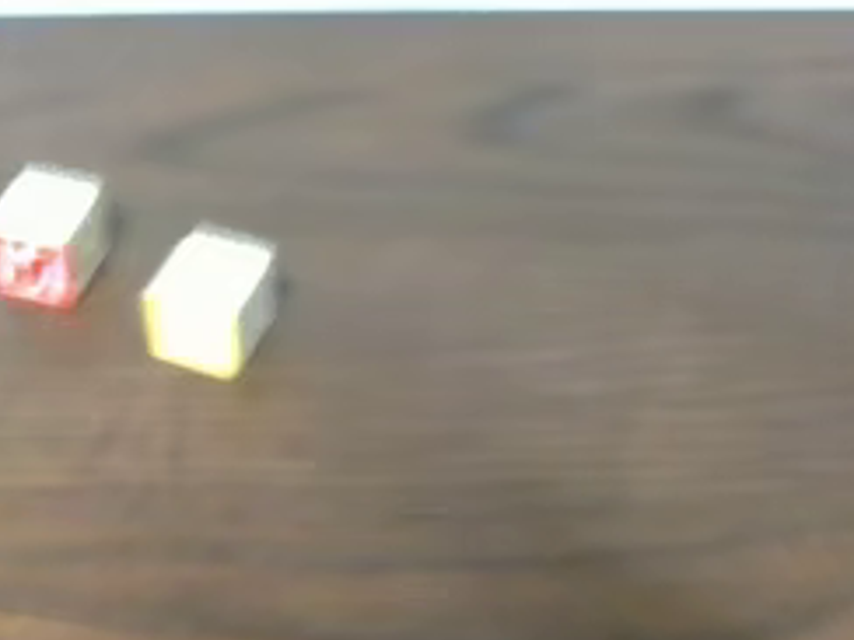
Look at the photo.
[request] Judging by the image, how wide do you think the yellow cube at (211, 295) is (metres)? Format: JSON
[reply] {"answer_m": 0.041}
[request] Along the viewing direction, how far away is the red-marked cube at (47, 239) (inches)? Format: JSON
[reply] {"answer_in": 14.6}
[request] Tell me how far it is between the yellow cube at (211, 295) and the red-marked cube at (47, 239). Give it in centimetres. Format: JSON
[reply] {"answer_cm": 6.1}
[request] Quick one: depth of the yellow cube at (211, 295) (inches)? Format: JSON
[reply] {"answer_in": 13.9}
